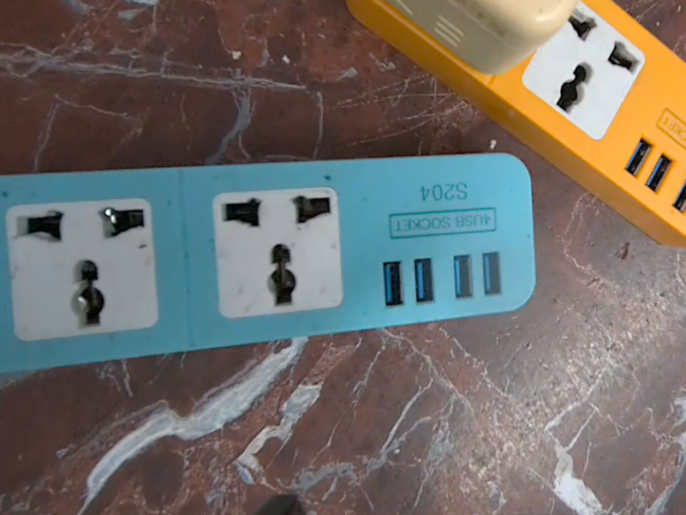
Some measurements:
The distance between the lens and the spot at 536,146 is 7.8 in.
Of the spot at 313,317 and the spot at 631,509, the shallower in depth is the spot at 313,317.
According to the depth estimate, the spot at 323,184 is 7.1 in from the camera.
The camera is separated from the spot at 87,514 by 8.8 in.
